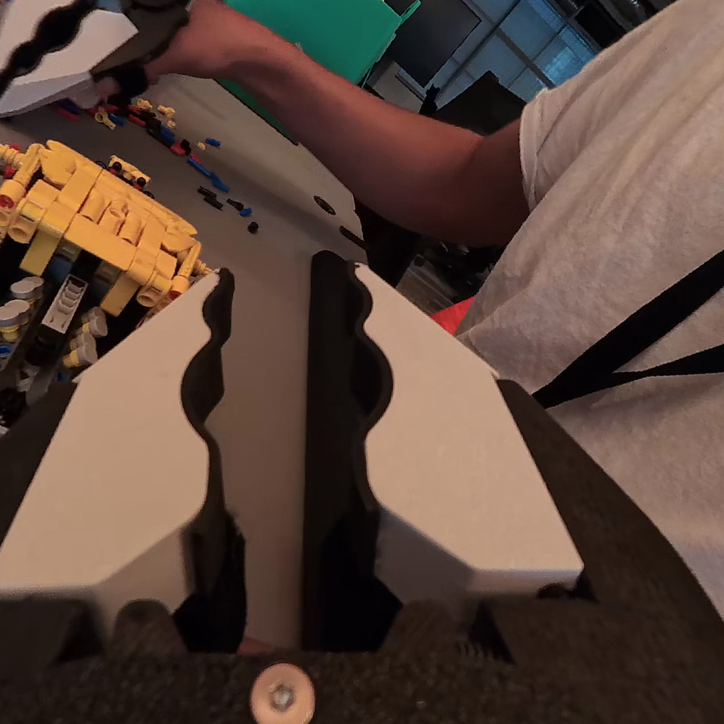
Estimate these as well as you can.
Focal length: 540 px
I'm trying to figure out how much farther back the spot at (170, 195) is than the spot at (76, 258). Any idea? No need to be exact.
20 centimeters.
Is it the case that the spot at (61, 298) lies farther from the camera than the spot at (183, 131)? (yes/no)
No.
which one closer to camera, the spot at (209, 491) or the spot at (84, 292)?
The spot at (209, 491).
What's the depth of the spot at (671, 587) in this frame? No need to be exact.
7 centimeters.
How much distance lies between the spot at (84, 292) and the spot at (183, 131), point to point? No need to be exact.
39 centimeters.
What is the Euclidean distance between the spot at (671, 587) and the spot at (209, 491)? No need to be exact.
6 centimeters.
